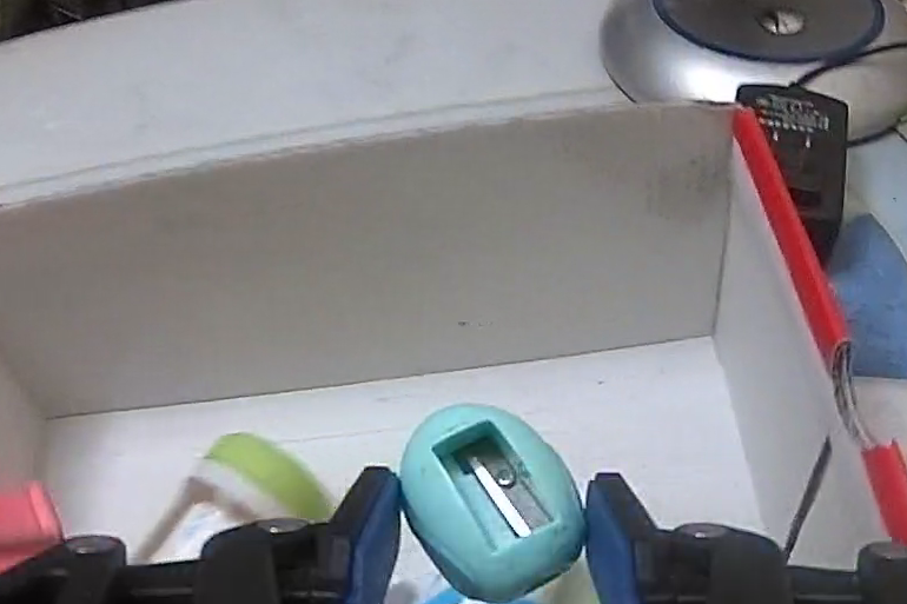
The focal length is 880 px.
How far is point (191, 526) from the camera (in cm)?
24.2
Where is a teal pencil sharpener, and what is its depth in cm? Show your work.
Position in the image: (492, 513)
Endpoints: (421, 541), (560, 455)
Apparent span = √((560 - 421)² + (541 - 455)²) = 163 px
Real span ≈ 2.7 cm
Depth = focal length × real span / apparent span = 880 × 2.7 / 163 = 14.6 cm
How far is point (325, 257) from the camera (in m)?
0.28
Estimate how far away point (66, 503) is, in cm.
30.2
